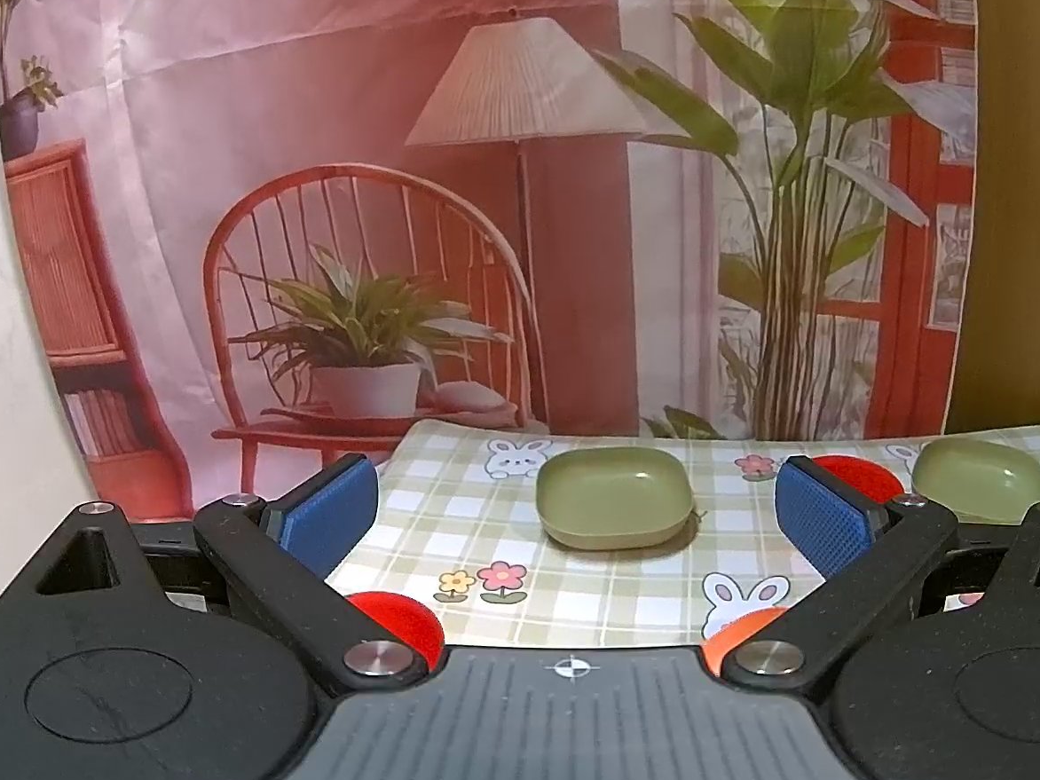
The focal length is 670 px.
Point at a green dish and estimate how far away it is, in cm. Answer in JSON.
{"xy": [597, 496], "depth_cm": 64.1}
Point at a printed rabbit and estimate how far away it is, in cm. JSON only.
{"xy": [726, 596], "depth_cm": 50.1}
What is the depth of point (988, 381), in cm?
71.2
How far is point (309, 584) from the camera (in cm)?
7.3
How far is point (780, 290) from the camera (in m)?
0.705
